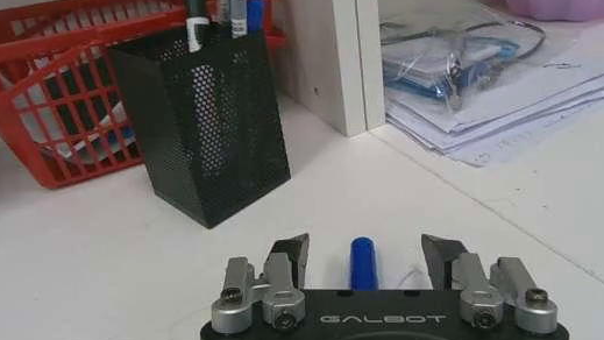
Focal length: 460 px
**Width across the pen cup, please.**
around 9.3 cm

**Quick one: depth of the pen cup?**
around 26.3 cm

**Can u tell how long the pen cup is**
around 13.1 cm

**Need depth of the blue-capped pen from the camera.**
around 22.7 cm

